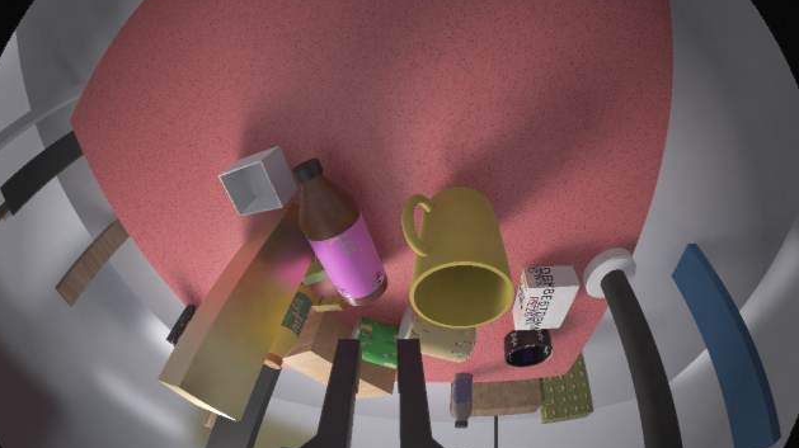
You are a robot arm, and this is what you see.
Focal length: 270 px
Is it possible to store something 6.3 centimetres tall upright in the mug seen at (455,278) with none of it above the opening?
yep
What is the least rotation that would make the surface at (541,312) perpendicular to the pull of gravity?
0 deg
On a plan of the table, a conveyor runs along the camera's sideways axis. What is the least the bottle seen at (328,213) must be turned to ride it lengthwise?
75 deg
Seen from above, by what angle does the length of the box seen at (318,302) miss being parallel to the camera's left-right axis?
18 deg
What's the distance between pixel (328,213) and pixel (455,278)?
15.5 centimetres
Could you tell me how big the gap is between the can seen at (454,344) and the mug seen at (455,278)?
10.8 centimetres
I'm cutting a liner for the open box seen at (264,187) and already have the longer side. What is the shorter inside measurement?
5.7 centimetres
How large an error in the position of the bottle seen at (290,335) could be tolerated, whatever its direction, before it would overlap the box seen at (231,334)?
5.1 centimetres
